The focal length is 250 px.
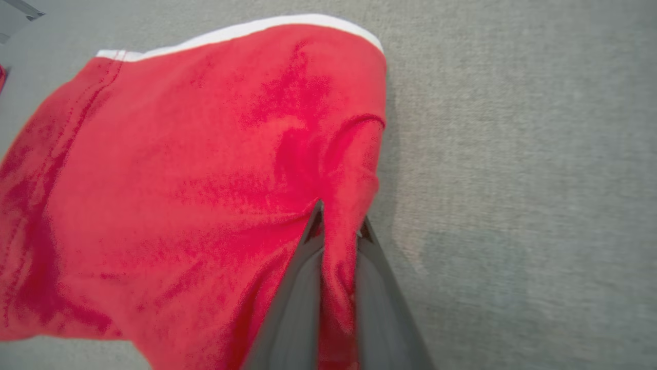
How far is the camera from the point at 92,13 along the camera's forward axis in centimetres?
20.3

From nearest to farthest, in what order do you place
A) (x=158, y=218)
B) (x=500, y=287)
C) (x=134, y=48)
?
(x=500, y=287) < (x=158, y=218) < (x=134, y=48)

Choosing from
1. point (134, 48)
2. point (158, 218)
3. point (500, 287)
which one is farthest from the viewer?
point (134, 48)

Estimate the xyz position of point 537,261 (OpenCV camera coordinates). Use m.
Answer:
(0.078, 0.029, 0.093)

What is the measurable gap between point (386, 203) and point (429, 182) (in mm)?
20

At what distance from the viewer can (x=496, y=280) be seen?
0.095 metres

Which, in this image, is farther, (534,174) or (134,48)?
(134,48)

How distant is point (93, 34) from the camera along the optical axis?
19.5 centimetres

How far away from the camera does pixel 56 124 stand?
160 millimetres

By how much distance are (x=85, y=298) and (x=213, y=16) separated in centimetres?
17.8

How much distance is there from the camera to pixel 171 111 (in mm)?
135

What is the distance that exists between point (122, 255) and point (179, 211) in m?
0.041

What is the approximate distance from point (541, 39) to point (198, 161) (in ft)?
0.549

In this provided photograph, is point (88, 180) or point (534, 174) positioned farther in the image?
point (88, 180)

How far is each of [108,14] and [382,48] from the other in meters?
0.228

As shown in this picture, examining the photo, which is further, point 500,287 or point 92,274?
point 92,274

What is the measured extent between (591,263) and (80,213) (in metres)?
0.242

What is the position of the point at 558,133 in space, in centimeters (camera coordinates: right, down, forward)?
(9.2, -2.0, 10.0)

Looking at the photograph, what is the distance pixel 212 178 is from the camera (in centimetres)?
12.0

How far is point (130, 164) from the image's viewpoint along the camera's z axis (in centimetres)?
13.5

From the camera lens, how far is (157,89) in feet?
0.473

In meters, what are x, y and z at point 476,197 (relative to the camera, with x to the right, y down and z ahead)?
(0.059, 0.006, 0.101)

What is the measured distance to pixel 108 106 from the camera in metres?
0.155
